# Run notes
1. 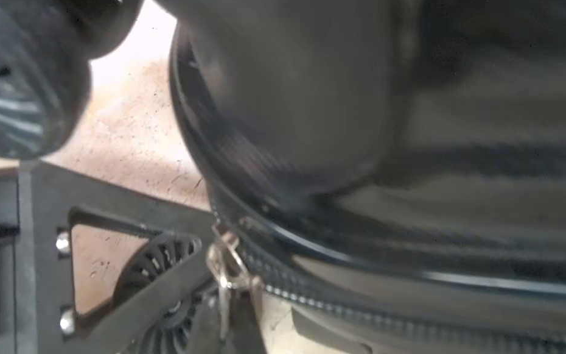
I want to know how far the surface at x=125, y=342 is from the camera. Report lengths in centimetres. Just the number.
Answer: 13.6
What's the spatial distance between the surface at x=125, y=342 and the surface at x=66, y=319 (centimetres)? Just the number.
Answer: 2.2
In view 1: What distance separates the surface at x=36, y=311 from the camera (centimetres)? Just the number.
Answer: 11.4
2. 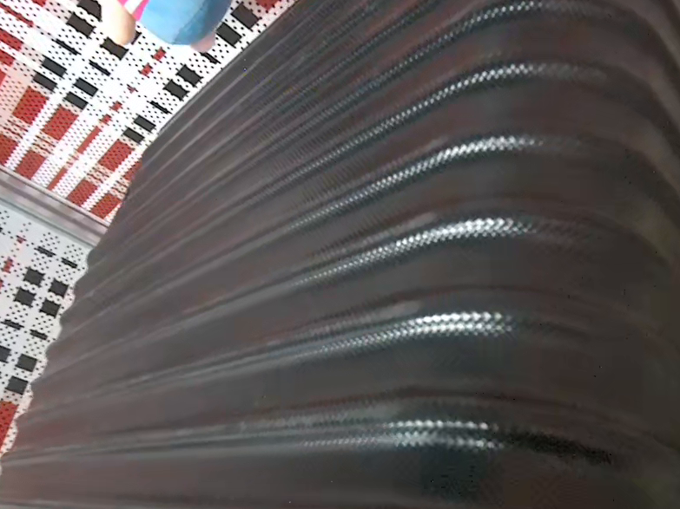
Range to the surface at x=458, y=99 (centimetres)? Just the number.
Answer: 15.2
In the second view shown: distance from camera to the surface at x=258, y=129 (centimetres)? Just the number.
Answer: 27.9
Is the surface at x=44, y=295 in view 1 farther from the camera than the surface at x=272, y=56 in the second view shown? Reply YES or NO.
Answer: NO.
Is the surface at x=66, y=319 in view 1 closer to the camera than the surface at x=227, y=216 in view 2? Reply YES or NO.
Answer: YES.
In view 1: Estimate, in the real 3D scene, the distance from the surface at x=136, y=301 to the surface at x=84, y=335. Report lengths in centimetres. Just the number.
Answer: 2.0
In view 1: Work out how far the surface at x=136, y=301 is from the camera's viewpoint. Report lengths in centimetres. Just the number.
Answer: 14.1
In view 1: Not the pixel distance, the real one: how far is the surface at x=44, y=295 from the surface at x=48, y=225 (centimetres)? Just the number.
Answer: 1.9
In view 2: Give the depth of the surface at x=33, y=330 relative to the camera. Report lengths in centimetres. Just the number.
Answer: 85.1
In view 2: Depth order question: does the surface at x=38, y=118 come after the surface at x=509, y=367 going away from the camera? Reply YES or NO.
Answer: YES.
